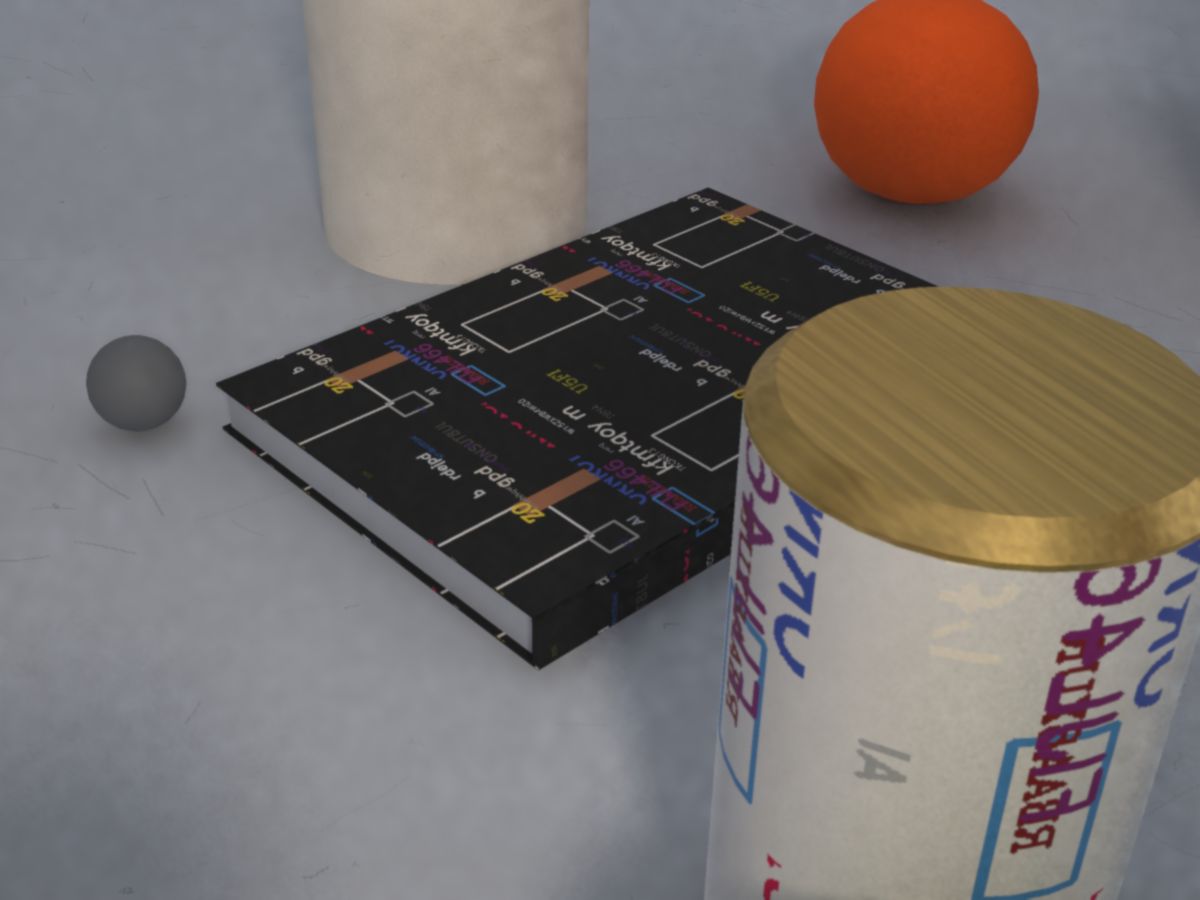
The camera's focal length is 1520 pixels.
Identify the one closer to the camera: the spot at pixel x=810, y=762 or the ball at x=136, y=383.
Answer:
The spot at pixel x=810, y=762 is the nearer one.
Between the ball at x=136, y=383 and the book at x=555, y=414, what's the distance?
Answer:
Roughly 10.9 cm in a straight line.
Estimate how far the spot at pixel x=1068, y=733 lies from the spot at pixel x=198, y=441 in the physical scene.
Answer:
About 27.5 cm.
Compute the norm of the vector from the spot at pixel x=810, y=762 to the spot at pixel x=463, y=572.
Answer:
Around 15.2 cm, point to point.
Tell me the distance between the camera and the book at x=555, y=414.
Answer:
Somewhere near 39.4 cm.
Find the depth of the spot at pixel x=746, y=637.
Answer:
I'd estimate 21.4 cm.
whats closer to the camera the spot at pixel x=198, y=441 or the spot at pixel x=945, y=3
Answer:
The spot at pixel x=198, y=441 is closer.
